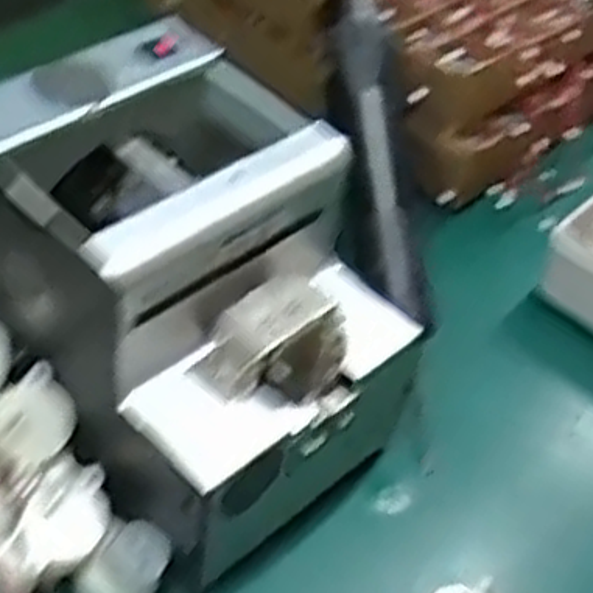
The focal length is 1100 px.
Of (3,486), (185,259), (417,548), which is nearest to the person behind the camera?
(185,259)

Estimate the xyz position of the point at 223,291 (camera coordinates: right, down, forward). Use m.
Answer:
(-0.031, -0.002, 0.475)

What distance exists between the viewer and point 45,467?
465 millimetres

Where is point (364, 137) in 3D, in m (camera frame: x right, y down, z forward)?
(0.035, -0.082, 0.562)

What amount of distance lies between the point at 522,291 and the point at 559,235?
0.123ft

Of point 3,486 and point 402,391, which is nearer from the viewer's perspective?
point 3,486

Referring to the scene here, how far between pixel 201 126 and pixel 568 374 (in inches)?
9.26

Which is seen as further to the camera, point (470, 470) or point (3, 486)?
point (470, 470)

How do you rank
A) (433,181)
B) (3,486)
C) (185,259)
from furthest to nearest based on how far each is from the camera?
(433,181), (3,486), (185,259)

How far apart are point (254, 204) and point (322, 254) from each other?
0.252ft

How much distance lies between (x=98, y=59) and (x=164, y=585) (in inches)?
8.69

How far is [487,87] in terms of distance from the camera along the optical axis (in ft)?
1.991

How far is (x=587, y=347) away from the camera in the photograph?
59.4 cm

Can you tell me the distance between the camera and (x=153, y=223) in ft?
1.325

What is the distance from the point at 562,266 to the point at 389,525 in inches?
7.04

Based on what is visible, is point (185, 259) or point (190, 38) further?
point (190, 38)

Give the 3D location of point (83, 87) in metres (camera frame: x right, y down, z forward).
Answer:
(-0.089, -0.087, 0.458)

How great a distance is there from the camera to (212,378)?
44.7cm

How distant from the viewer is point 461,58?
24.27 inches

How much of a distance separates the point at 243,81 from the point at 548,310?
22.6cm

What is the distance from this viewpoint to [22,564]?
435 mm

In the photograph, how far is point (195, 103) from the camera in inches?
20.04

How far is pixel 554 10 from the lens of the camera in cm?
67.1
